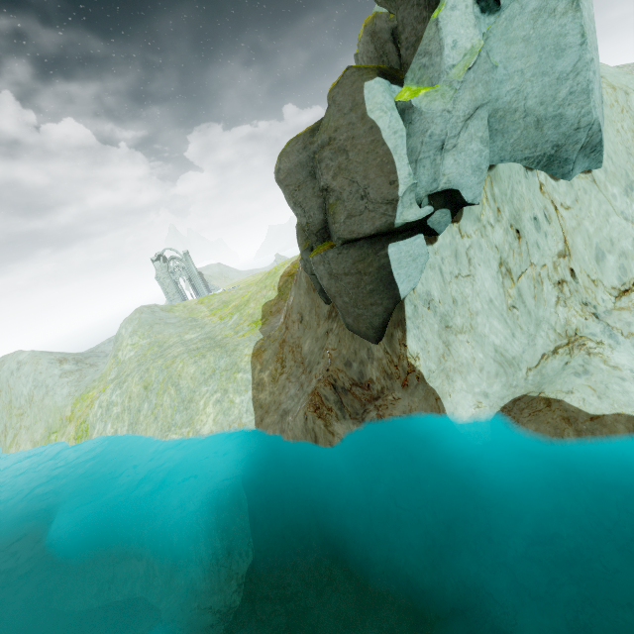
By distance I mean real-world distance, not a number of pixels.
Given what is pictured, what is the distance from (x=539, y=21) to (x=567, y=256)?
25.7 feet

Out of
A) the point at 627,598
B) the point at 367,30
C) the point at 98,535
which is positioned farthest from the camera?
the point at 98,535

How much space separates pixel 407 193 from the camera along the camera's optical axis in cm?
1267

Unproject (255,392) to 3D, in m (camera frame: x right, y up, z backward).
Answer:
(-3.94, -4.83, -20.19)

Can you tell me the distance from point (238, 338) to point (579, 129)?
75.9 ft

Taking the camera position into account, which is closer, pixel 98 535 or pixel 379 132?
pixel 379 132

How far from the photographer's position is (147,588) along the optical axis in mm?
17703

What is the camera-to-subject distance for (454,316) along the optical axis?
14172 mm

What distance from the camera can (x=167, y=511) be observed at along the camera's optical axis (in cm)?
1811

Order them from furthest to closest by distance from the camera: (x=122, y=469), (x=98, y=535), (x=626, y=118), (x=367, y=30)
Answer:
(x=122, y=469) → (x=98, y=535) → (x=367, y=30) → (x=626, y=118)

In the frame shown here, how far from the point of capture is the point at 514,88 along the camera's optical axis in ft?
36.4

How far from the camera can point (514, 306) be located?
13.0m

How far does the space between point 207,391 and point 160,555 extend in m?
9.26

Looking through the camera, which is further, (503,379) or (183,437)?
(183,437)

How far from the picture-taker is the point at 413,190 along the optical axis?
12.7m

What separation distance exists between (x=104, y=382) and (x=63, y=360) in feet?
30.9

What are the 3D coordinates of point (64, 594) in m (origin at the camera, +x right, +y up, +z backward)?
(-15.79, -17.41, -19.86)

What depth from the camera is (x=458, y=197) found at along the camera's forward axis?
1290 cm

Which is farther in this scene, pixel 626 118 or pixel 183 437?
pixel 183 437

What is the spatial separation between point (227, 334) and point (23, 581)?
22.8 metres

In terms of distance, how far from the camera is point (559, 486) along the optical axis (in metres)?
10.3

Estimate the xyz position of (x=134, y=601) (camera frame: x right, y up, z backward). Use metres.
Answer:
(-10.53, -16.41, -18.27)

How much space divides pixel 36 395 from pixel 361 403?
35.4 meters
